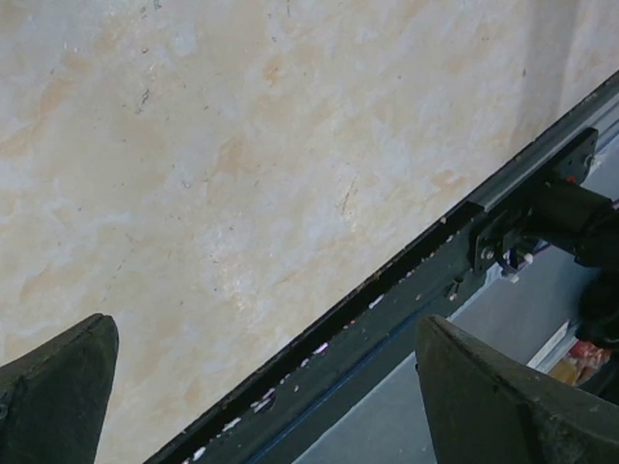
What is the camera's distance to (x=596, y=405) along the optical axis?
0.091 m

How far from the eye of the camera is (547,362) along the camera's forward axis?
3.245 ft

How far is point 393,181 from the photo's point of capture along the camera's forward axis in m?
0.411

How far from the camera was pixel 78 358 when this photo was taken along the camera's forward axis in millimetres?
114

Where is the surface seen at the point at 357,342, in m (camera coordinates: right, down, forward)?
(0.041, 0.096, 0.488)

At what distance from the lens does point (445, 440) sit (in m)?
0.125

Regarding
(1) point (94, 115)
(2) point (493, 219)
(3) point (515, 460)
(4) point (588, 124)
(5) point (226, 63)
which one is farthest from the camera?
(4) point (588, 124)

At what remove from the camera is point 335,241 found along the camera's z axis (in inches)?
15.61

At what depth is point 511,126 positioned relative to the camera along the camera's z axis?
0.495 m

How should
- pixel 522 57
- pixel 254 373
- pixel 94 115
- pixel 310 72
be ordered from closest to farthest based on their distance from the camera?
pixel 94 115, pixel 310 72, pixel 254 373, pixel 522 57

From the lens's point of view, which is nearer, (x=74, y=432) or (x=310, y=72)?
(x=74, y=432)

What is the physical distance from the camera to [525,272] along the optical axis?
2.253 feet

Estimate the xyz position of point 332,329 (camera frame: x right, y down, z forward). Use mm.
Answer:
(17, 80, 457)

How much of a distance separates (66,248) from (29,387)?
0.174m

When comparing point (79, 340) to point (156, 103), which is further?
point (156, 103)

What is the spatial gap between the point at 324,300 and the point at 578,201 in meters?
0.283

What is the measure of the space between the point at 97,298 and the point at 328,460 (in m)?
0.369

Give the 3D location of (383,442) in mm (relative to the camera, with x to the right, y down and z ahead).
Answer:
(85, 244, 642)

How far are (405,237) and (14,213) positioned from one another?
0.310m

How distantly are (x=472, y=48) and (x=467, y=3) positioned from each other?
3.7 cm

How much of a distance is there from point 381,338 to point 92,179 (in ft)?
1.119

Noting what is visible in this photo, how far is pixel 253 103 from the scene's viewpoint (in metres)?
0.288

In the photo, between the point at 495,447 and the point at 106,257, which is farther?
the point at 106,257
